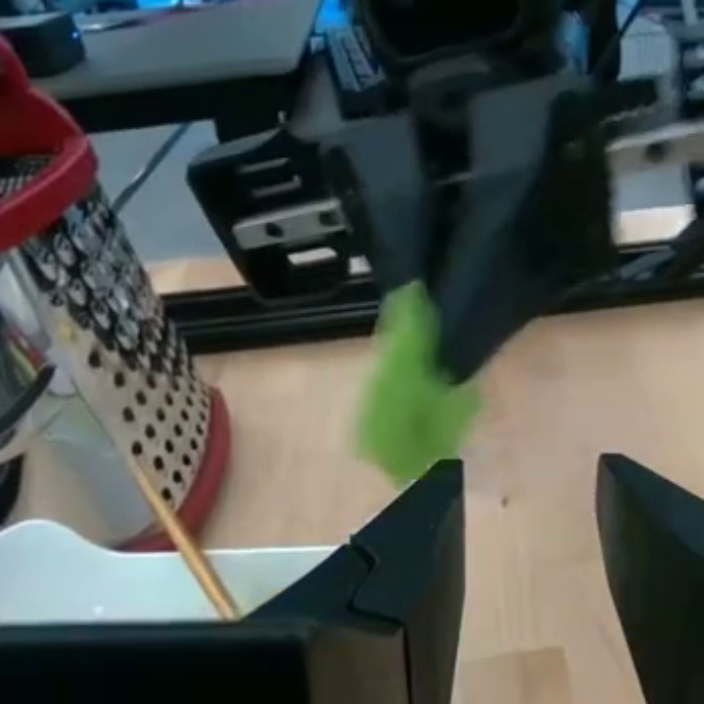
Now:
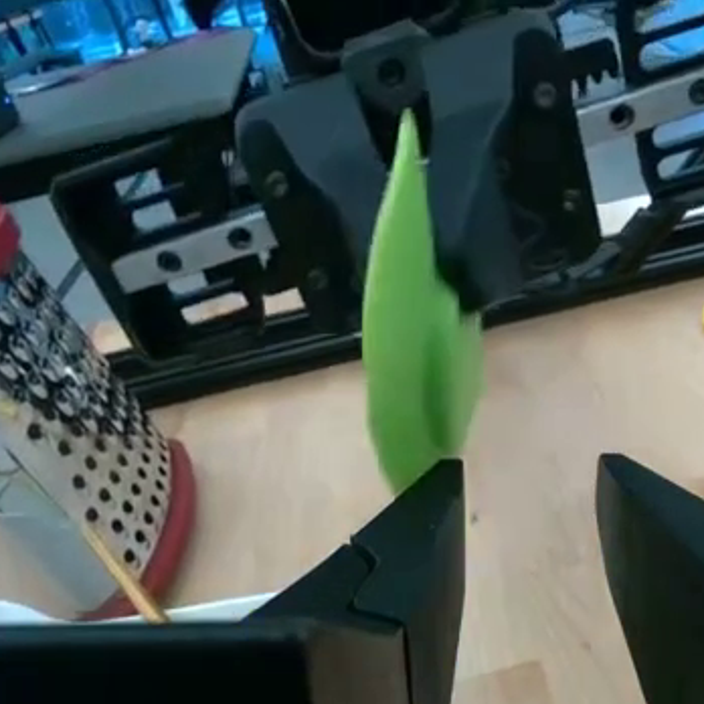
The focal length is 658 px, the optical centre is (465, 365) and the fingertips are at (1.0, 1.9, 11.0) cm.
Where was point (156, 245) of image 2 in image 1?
[264, 216]
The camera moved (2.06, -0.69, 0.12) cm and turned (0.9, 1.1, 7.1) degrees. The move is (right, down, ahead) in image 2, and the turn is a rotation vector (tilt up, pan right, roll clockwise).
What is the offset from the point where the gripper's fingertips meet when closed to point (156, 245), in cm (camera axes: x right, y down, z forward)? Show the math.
In image 1: (264, 216)
Lens distortion: small
Without the rotation = (264, 216) rotated by (-0.9, -1.1, -7.1) degrees = (234, 253)
Shift in x = 234 - 156 = 78 px
Pixels from centre = 234 - 465 = -231 px
Depth = (focal length · move right - pixels from centre · move ahead) / shift = (658 · 2.06 - (-231) · 0.12) / 78 = (1355.48 - (-27.72)) / 78 = 1383.2 / 78 = 17.7 cm
Right of the camera = (x - centre x) · depth / focal length = (156 - 465) · 17.7 / 658 = -8.3 cm
Down from the camera = (y - centre y) · depth / focal length = (245 - 365) · 17.7 / 658 = -3.2 cm
From the fingertips = (right, down, depth) - fingertips = (-8.3, -3.2, 17.7) - (1.0, 1.9, 11.0) = (-9.3, -5.1, 6.7) cm
Between the fingers? no
